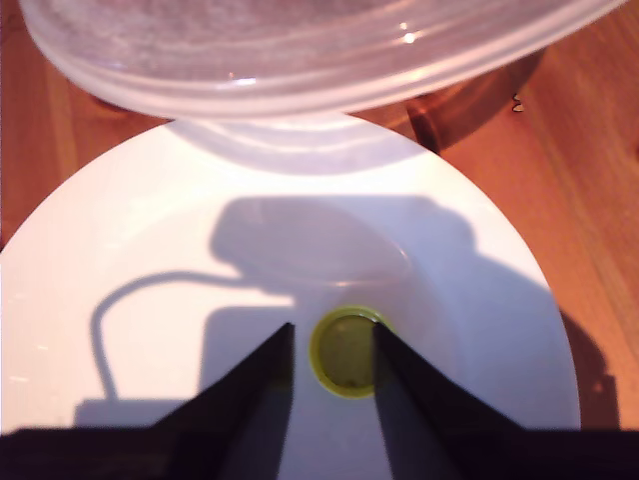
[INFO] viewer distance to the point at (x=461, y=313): 16.0 centimeters
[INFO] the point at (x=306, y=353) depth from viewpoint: 16.2 centimeters
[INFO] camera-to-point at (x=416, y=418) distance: 8.8 centimeters
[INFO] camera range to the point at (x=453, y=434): 7.5 centimeters
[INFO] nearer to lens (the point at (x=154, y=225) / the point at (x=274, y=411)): the point at (x=274, y=411)
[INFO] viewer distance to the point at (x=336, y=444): 15.3 centimeters
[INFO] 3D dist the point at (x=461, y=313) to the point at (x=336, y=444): 6.2 centimeters
